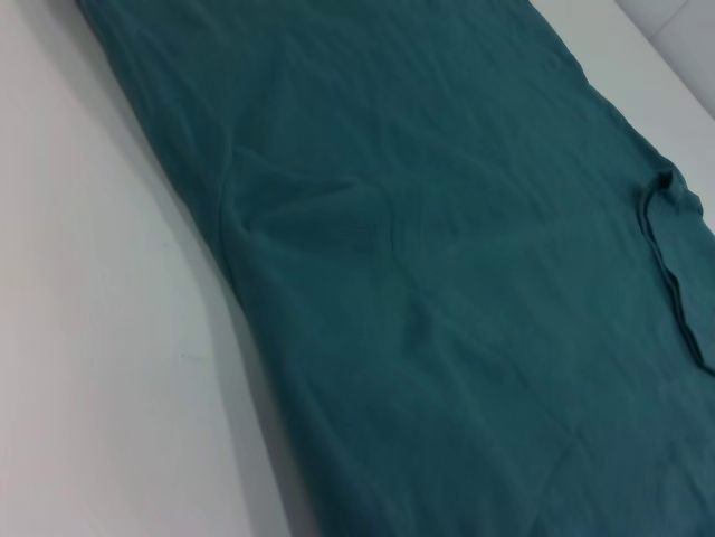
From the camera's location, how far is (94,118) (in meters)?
0.270

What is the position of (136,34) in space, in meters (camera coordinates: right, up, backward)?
(-0.097, 0.109, -0.314)

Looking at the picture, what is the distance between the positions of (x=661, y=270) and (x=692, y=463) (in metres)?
0.162

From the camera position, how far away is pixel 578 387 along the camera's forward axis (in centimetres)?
32.8

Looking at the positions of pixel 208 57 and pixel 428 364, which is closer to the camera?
pixel 428 364

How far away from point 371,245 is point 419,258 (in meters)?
0.028

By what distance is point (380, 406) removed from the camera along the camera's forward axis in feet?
0.812

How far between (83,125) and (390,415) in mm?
160

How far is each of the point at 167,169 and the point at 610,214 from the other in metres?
0.328

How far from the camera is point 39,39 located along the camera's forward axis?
280mm

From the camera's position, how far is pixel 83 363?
0.670ft

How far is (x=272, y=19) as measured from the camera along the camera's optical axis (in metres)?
0.392

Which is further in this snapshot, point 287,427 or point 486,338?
point 486,338

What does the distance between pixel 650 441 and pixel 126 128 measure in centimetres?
28.3

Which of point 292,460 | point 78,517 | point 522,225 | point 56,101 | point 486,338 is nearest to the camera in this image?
point 78,517

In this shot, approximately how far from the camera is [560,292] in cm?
37.5

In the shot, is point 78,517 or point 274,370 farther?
point 274,370

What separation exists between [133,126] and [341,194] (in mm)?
95

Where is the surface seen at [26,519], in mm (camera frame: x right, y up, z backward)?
(-80, -61, -171)

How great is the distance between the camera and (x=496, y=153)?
438mm

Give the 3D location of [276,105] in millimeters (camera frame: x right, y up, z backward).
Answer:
(-36, 83, -337)

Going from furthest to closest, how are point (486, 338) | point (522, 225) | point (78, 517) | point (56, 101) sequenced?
point (522, 225), point (486, 338), point (56, 101), point (78, 517)

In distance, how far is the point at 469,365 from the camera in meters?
0.292
